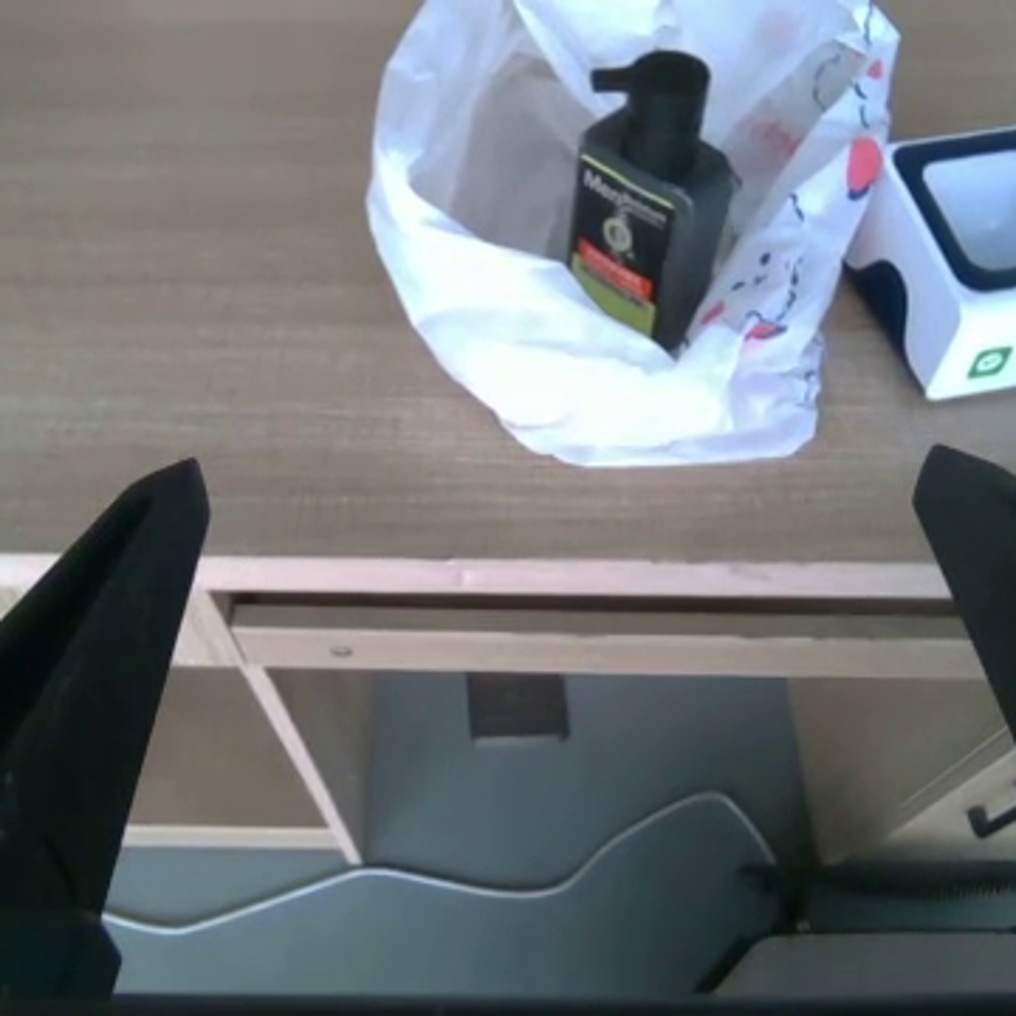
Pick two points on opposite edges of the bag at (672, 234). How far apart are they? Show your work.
Real span ≈ 21.3 cm
Endpoints: (371, 234), (856, 234)
Span in pixels = 856 − 371 = 485 px
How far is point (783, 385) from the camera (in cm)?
39.6
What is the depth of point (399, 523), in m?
0.389
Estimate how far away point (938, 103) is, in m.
0.560
